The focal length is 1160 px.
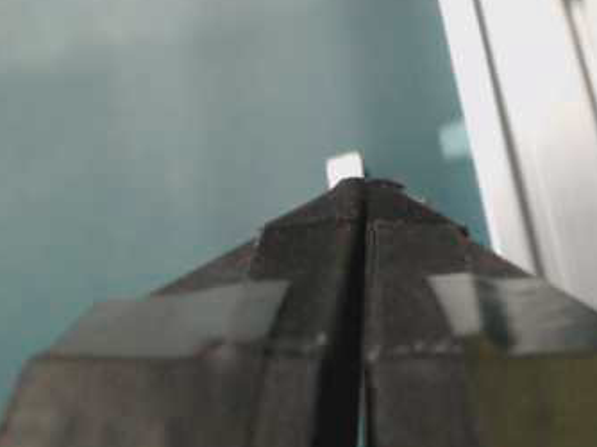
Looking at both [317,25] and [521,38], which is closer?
[521,38]

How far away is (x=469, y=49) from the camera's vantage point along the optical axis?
0.391 meters

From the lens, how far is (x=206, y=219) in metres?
0.422

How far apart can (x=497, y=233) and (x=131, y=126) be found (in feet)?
0.521

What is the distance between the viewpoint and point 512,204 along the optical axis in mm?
361

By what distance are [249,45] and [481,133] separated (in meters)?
0.116

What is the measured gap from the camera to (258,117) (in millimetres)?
434

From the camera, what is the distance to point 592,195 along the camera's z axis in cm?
35.7

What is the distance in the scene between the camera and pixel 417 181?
1.327 ft

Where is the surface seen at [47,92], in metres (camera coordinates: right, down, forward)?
(-0.099, -0.052, 0.466)

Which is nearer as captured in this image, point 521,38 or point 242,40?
point 521,38

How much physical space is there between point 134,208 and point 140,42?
0.244 ft

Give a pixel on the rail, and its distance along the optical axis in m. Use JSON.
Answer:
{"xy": [537, 34], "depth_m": 0.389}

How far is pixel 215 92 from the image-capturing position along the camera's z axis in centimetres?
44.4

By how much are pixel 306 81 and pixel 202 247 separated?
7.4 centimetres

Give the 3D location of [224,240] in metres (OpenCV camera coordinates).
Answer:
(-0.026, 0.006, 0.416)

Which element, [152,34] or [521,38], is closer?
[521,38]

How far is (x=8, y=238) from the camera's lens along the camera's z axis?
1.447 ft
